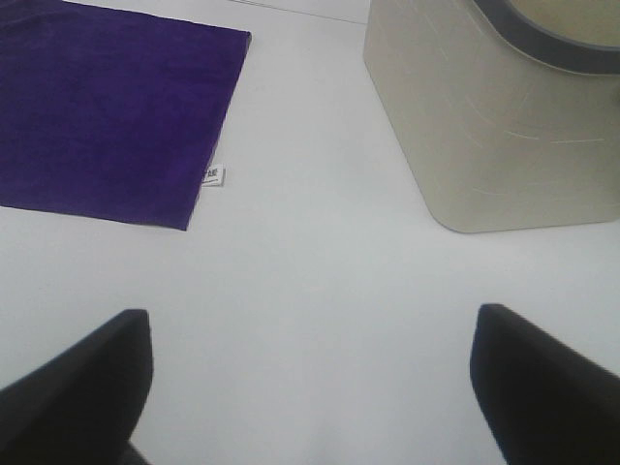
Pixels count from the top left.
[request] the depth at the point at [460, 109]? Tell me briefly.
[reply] I'd estimate 357 mm.
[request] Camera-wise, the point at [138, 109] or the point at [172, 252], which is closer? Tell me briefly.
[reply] The point at [172, 252] is in front.
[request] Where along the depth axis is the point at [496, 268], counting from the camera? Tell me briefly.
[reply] Depth: 431 mm.
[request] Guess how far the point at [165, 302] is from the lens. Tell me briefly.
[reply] Maybe 388 mm.
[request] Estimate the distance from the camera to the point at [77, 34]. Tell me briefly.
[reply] Maybe 568 mm.
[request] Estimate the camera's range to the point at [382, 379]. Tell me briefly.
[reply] It's roughly 360 mm from the lens.
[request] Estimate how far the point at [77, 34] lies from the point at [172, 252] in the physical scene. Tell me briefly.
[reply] Looks like 323 mm.
